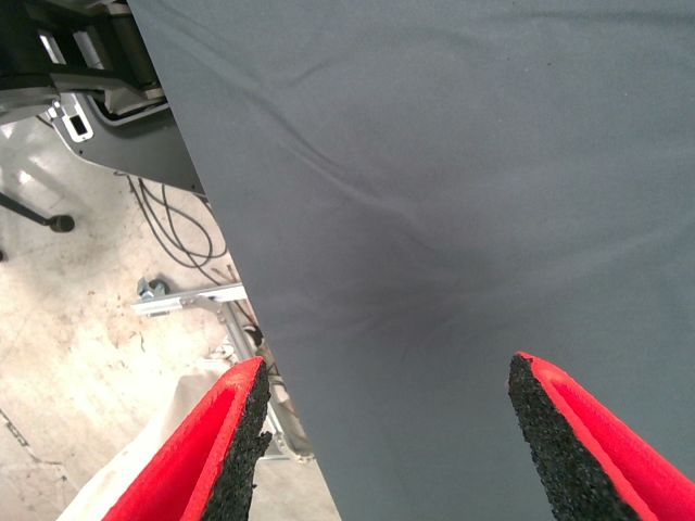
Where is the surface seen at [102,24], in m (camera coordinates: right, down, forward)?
(-0.438, -0.430, 0.728)

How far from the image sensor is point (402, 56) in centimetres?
21.3

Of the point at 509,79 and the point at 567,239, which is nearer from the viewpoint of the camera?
the point at 509,79

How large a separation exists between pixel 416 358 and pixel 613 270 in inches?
5.17

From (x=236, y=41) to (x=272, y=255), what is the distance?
0.126 m

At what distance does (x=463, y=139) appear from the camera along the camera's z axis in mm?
223

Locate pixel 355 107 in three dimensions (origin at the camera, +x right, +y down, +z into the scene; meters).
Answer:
(0.002, -0.087, 0.227)

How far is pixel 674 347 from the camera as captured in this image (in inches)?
9.79

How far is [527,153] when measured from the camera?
0.220 m

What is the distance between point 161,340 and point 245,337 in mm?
473

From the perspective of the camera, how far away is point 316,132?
9.34 inches

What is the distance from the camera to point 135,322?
1631 millimetres

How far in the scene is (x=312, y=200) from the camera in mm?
255

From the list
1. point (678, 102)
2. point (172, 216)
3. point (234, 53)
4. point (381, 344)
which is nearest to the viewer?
point (678, 102)

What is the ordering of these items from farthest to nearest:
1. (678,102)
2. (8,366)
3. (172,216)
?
(8,366)
(172,216)
(678,102)

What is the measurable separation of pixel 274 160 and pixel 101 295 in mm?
1656

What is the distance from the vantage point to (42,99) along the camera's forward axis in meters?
0.480

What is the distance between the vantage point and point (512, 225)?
0.237m

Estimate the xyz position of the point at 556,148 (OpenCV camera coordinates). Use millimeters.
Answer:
(107, -63, 216)

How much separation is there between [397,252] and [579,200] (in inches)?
4.09

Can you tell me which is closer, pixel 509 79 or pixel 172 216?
pixel 509 79

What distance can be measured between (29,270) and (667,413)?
6.632 ft
